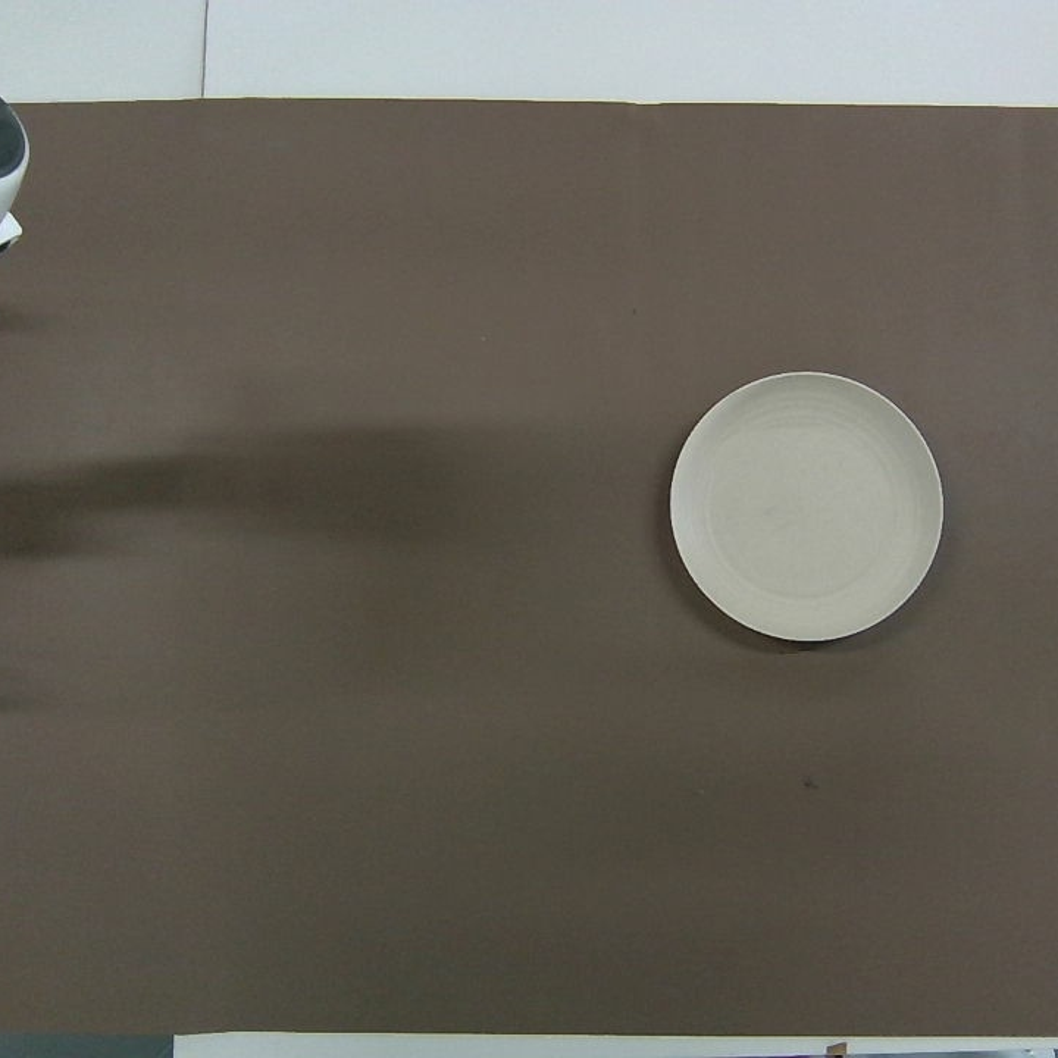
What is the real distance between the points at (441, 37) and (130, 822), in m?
0.73
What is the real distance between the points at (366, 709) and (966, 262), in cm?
64.5
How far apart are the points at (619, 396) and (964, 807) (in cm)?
45.2
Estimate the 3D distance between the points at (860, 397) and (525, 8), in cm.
46.9
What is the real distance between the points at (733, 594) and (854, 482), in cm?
14.0
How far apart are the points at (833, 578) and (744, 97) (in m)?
0.43
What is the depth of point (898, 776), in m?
0.84
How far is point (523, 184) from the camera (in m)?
0.89
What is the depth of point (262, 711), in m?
0.84
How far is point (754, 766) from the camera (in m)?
0.84
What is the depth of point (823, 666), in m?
0.84
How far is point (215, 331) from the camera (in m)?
0.88
